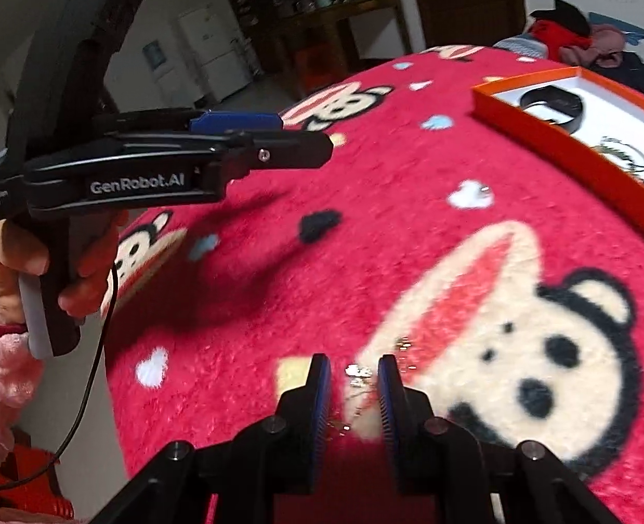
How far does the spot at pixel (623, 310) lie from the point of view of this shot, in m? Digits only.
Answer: 0.107
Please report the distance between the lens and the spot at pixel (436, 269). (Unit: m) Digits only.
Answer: 0.165
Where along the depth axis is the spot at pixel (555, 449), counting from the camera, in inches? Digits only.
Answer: 3.4
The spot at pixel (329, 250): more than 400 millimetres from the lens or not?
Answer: no
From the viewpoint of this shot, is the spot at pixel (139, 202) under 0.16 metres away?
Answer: yes
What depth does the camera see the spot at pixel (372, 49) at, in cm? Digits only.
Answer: 238.8
